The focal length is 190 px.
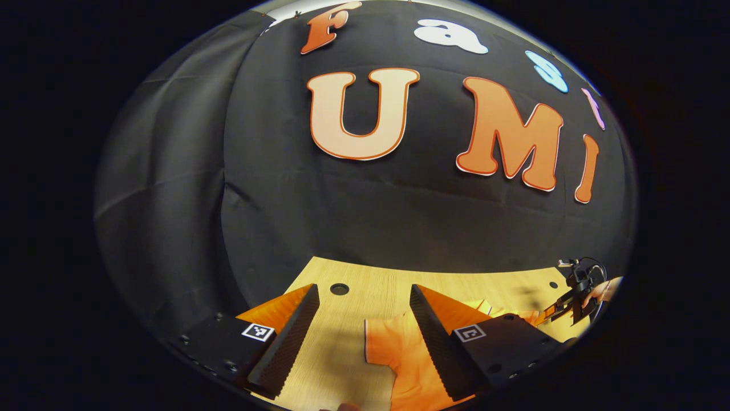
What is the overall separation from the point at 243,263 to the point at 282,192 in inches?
13.17

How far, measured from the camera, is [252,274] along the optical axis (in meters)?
0.547

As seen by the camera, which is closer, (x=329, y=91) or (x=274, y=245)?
(x=329, y=91)

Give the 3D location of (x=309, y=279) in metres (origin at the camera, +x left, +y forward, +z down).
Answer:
(0.176, 0.528, 0.257)

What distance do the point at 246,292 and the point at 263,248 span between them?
26.7 cm

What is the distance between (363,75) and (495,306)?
31.47 inches

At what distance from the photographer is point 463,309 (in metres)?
0.091

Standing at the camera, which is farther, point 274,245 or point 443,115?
point 274,245

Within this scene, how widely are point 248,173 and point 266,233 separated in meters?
0.226

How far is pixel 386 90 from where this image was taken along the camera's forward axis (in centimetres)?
37.5

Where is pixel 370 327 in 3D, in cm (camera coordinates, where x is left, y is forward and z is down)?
(-1.7, 35.6, 32.4)

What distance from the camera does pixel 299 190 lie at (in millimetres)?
522

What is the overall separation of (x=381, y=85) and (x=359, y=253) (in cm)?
57.8

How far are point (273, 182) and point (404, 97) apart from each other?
0.455 metres

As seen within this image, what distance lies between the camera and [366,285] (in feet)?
1.698

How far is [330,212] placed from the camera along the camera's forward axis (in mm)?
547

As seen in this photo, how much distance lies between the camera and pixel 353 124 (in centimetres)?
43.7

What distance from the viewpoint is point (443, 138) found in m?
0.388

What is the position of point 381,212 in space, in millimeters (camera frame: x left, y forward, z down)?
(-50, 508, 8)

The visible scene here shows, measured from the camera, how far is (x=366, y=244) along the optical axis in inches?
22.32
